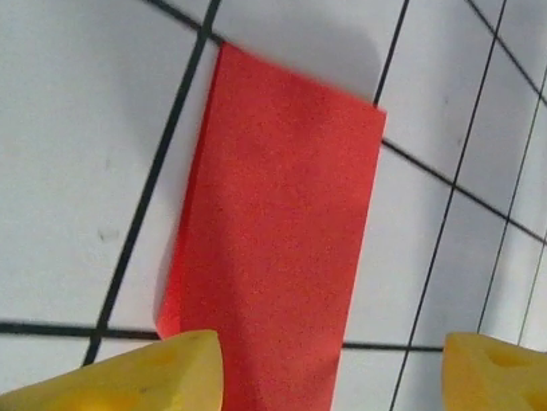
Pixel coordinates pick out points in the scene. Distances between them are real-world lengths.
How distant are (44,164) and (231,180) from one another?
0.065m

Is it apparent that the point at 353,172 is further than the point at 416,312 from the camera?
No

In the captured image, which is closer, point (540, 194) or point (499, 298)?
point (499, 298)

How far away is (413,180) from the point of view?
28.0 cm

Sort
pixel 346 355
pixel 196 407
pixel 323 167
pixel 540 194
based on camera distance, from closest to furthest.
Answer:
pixel 196 407
pixel 323 167
pixel 346 355
pixel 540 194

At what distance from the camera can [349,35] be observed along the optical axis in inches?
8.70

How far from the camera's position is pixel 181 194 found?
0.180 m

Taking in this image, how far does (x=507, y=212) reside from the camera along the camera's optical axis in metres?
0.384

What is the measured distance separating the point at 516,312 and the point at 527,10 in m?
0.246

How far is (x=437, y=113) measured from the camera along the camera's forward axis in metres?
0.285

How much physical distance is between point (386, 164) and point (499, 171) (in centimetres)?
14.3

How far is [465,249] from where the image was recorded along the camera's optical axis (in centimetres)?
34.3

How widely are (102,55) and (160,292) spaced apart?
7.8 centimetres

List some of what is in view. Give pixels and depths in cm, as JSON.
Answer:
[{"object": "paper", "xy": [278, 242], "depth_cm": 21.5}]

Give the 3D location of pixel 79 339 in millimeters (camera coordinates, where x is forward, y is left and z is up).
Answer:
(166, 57, -39)

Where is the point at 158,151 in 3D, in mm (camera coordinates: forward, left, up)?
(171, 36, 17)

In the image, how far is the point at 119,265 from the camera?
0.558ft

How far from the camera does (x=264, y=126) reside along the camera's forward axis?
19.8cm
